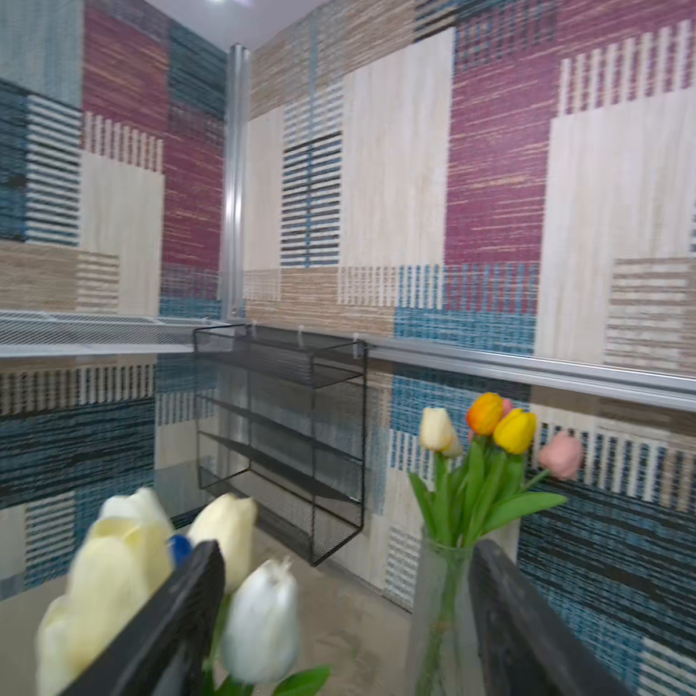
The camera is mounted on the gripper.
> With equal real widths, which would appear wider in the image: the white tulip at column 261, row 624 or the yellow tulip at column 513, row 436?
the white tulip
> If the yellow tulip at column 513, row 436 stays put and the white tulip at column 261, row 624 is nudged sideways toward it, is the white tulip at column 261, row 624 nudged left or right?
right
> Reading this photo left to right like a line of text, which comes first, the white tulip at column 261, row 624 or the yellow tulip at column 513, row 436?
the white tulip
